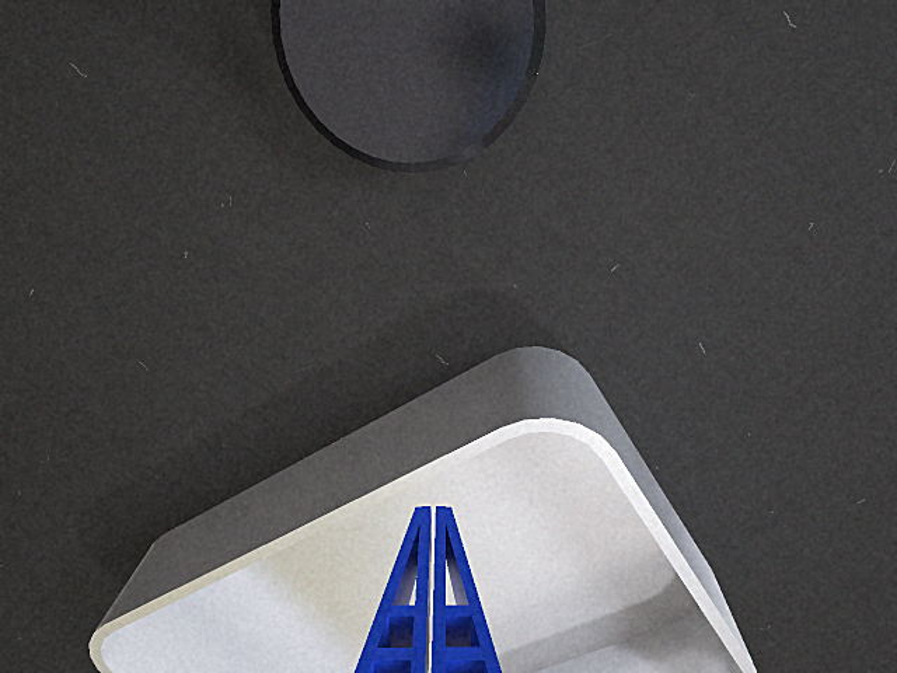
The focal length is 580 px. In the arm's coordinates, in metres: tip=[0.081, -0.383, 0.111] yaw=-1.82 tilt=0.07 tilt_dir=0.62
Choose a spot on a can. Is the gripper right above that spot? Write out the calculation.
Can: at (409, 73)
Going straight down, the gripper lands at: (457, 279)
Gap right in the picture: about -0.013 m
Gap up in the picture: about 0.081 m
Picture right, in the arm's axes = (cos(yaw), sin(yaw)) = (cos(-1.82), sin(-1.82)) = (-0.247, -0.969)
Picture up, in the arm's axes = (-sin(yaw), cos(yaw)) = (0.969, -0.247)
Move = gap right * picture right + gap up * picture up = -0.013 * (-0.247, -0.969) + 0.081 * (0.969, -0.247) = (0.082, -0.007) m
Goal = tip + move = (0.081, -0.383) + (0.082, -0.007) = (0.163, -0.390) m
Length of the move = sqrt(0.082^2 + (-0.007)^2) = 0.082 m
Lined up (within 0.02 m)? 0.082 >= 0.02, so no
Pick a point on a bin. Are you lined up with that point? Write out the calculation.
Bin: at (513, 520)
Going straight down, the gripper lands at: (457, 279)
Gap right in the picture: about 0.030 m
Gap up in the picture: about -0.133 m
Picture right, in the arm's axes = (cos(yaw), sin(yaw)) = (cos(-1.82), sin(-1.82)) = (-0.247, -0.969)
Picture up, in the arm's axes = (-sin(yaw), cos(yaw)) = (0.969, -0.247)
Move = gap right * picture right + gap up * picture up = 0.030 * (-0.247, -0.969) + (-0.133) * (0.969, -0.247) = (-0.136, 0.004) m
Goal = tip + move = (0.081, -0.383) + (-0.136, 0.004) = (-0.055, -0.379) m
Length of the move = sqrt((-0.136)^2 + 0.004^2) = 0.136 m
Lined up (within 0.02 m)? 0.136 >= 0.02, so no
